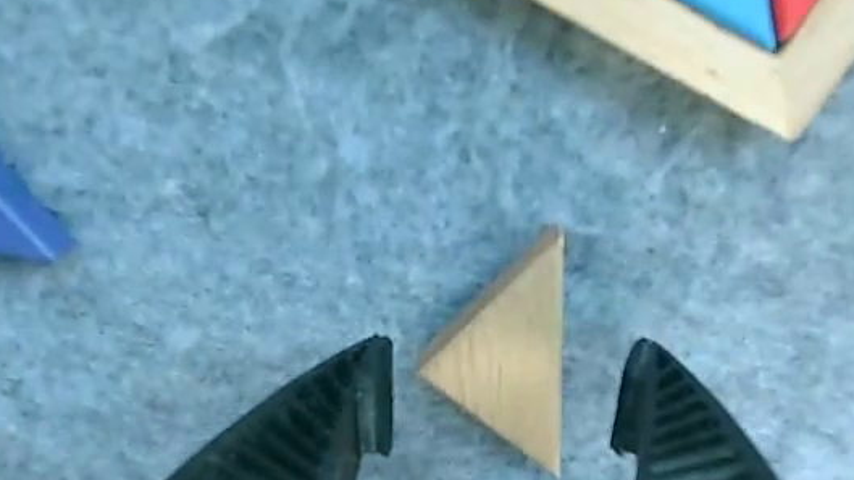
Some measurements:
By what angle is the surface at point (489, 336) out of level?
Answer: 6 deg.
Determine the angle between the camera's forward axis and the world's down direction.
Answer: 21 deg.
